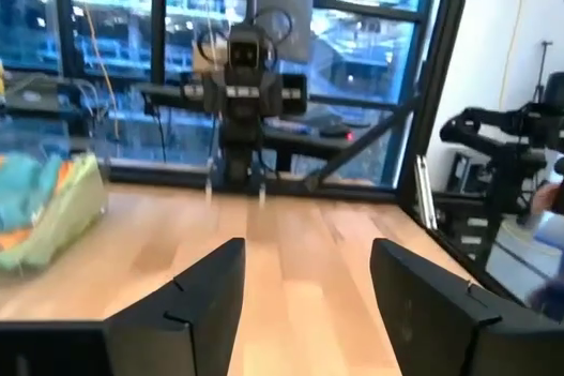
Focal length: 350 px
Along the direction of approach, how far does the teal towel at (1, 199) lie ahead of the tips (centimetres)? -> The approach depth from the fingertips to the teal towel at (1, 199) is about 26.9 cm.
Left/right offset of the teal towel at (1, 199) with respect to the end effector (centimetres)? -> The lateral shift required before the jaws line up with the teal towel at (1, 199) is 32.8 cm to the left.
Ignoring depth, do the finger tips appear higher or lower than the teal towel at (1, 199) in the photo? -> The finger tips are lower in the photo.
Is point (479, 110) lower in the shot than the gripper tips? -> No.
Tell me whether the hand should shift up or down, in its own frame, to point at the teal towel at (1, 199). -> To aim directly at the teal towel at (1, 199), the end effector must shift, in its own frame, down.
